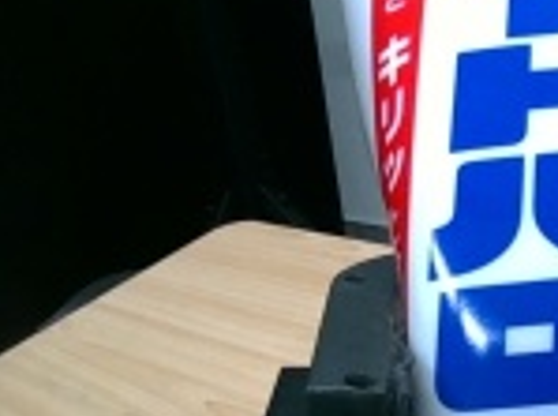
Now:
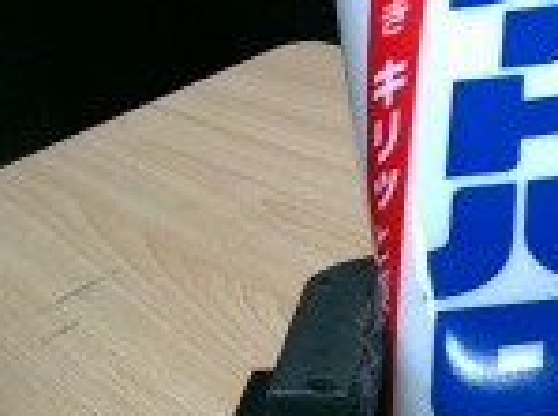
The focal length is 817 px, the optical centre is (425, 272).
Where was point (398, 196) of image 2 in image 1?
moved
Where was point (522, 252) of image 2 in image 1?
moved
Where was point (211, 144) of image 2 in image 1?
[153, 343]
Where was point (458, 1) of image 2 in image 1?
moved
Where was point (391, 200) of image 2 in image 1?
moved
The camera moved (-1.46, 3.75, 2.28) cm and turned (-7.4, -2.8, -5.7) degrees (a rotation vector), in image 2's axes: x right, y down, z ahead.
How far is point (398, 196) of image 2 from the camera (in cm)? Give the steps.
In image 1: it moved, so can't triangulate
Depth ≈ 9.2 cm
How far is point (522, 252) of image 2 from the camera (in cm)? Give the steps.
In image 1: it moved, so can't triangulate
Depth ≈ 8.7 cm
